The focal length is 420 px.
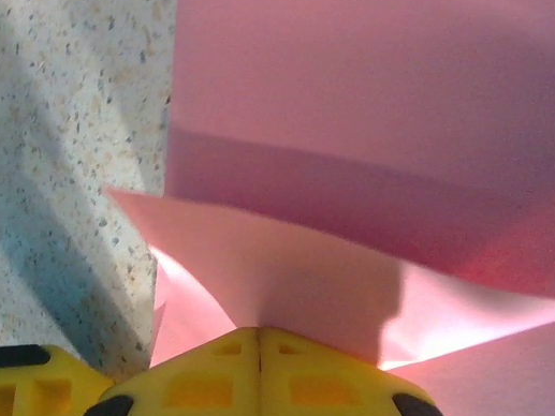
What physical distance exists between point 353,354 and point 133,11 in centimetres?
10.0

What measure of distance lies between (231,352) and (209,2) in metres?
0.076

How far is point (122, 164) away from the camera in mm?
119

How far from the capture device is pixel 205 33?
95 mm

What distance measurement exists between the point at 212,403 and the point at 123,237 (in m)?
0.066

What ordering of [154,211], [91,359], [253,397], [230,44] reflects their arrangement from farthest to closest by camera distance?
[91,359] > [154,211] > [230,44] > [253,397]

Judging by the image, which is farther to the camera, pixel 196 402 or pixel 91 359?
pixel 91 359

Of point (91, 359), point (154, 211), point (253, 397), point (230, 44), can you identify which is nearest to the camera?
point (253, 397)

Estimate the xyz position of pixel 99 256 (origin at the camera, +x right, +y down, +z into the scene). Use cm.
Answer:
(-5.8, 1.6, 13.3)

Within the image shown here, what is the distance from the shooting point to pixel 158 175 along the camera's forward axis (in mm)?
111

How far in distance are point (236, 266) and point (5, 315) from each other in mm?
146

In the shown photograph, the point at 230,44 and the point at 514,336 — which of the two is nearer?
the point at 514,336

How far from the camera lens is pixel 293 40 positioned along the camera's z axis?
8.2cm

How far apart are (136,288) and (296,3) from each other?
9.0 centimetres

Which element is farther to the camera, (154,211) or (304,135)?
(154,211)

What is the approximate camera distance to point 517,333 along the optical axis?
0.222 ft

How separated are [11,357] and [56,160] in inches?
2.54

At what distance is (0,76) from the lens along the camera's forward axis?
15.8cm

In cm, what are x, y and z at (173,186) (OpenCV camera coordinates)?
(-2.7, -0.6, 10.8)

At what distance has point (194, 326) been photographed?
112mm

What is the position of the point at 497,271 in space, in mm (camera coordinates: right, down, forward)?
(34, 10, 68)

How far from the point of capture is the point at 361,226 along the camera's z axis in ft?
0.263

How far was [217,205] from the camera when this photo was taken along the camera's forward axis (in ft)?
0.331
